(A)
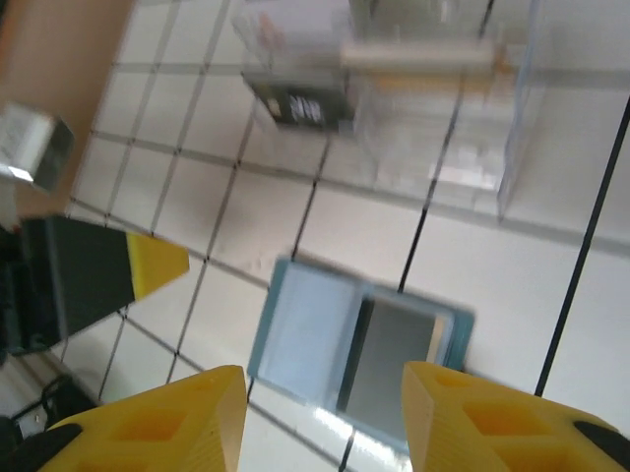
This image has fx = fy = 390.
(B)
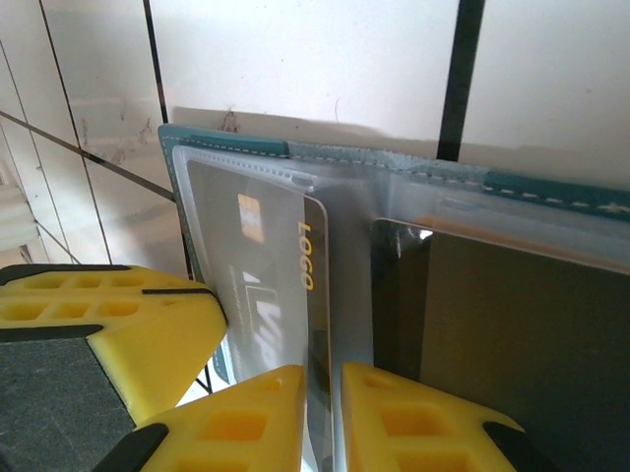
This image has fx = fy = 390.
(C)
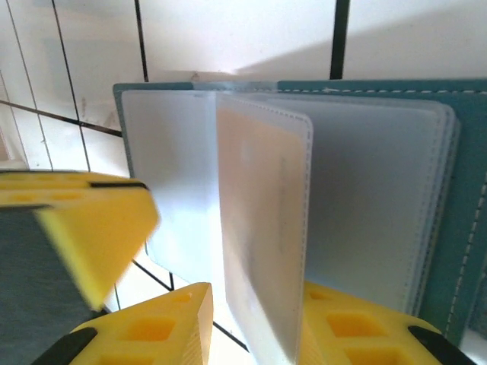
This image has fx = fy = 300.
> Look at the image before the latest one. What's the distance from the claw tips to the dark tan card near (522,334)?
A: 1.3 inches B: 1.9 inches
B
